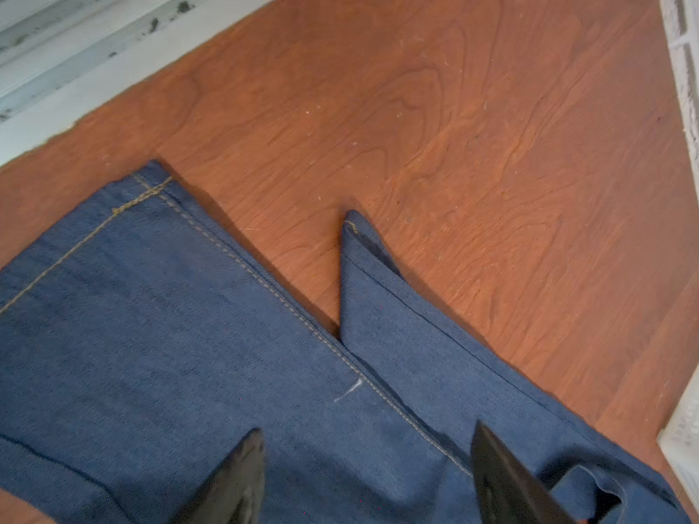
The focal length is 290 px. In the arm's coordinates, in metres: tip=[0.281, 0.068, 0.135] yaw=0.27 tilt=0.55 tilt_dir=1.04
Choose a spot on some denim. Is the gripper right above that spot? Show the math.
Denim: at (136, 346)
Where the gripper would land: (297, 331)
Error right in the picture ≈ -0.090 m
Error up in the picture ≈ 0.003 m
Picture right, in the arm's axes = (cos(yaw), sin(yaw)) = (cos(0.27), sin(0.27)) = (0.964, 0.267)
Picture up, in the arm's axes = (-sin(yaw), cos(yaw)) = (-0.267, 0.964)
Move = error right * picture right + error up * picture up = -0.090 * (0.964, 0.267) + 0.003 * (-0.267, 0.964) = (-0.088, -0.021) m
New position = tip + move = (0.281, 0.068) + (-0.088, -0.021) = (0.193, 0.047) m
Length of the move = sqrt((-0.088)^2 + (-0.021)^2) = 0.090 m
Lined up (within 0.02 m)? 0.090 >= 0.02, so no
